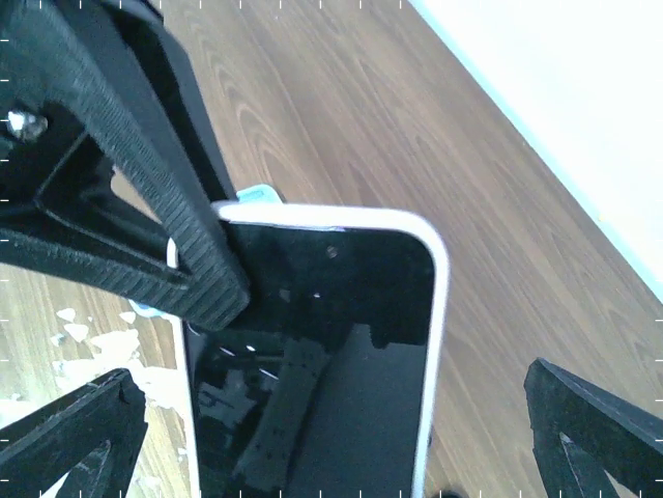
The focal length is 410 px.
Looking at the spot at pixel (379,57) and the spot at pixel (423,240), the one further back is the spot at pixel (379,57).
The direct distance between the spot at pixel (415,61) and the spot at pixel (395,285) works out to 19 inches.
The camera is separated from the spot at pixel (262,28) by 19 inches.
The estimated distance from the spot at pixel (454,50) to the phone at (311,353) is 21 inches.
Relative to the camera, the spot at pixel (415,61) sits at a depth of 20 inches.
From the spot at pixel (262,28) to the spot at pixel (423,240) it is 19 inches.
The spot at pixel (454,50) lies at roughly 21 inches from the camera.
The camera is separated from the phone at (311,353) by 4 inches.
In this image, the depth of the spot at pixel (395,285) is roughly 4 inches.
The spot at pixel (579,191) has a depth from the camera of 18 inches.
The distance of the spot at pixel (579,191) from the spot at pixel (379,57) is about 11 inches.
